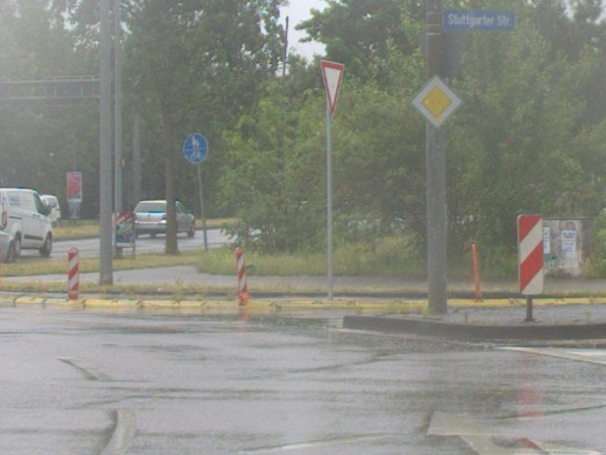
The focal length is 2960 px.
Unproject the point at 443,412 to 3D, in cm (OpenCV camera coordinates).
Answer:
(146, 192, 3099)

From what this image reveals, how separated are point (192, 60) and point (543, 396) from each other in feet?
166

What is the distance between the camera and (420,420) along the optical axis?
28.4m

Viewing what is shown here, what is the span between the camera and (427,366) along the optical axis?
93.1ft

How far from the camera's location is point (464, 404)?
92.8 feet

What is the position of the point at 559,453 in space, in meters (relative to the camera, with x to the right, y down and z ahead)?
(2.46, 2.15, 28.41)

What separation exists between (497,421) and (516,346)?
2.42 feet

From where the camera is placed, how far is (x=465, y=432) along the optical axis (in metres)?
28.2

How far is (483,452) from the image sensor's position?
2833 cm

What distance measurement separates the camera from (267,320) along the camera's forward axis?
123 feet

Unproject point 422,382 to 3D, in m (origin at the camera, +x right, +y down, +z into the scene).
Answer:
(1.14, 1.47, 28.40)

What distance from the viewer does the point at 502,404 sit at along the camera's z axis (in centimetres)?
2844

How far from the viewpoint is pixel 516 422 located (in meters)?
28.2

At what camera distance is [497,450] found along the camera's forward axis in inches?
1114
